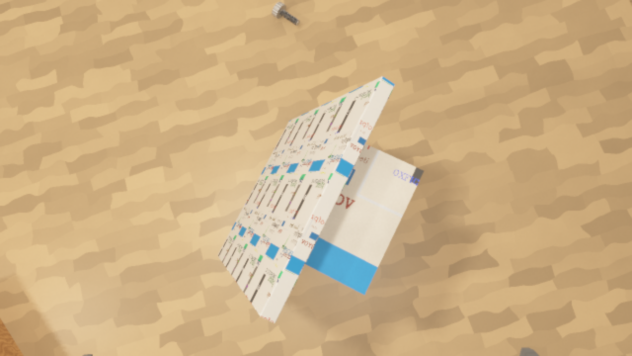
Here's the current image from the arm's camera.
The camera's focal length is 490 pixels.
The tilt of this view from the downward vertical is 13°.
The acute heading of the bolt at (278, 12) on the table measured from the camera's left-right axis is 38°.
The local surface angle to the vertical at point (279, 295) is 64°.
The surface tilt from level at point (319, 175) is 64°.
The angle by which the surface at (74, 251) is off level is 0°.
